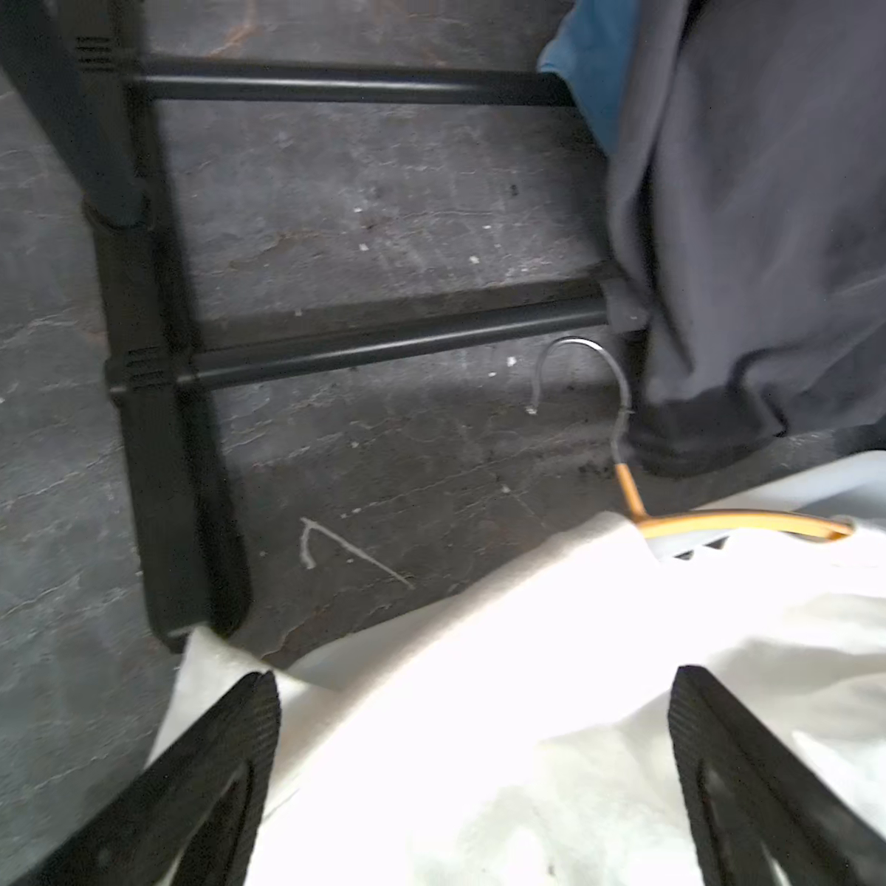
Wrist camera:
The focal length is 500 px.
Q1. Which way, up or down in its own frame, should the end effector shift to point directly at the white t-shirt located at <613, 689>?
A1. It's down in the gripper's frame.

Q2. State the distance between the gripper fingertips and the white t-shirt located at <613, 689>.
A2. It measures 12.5 cm.

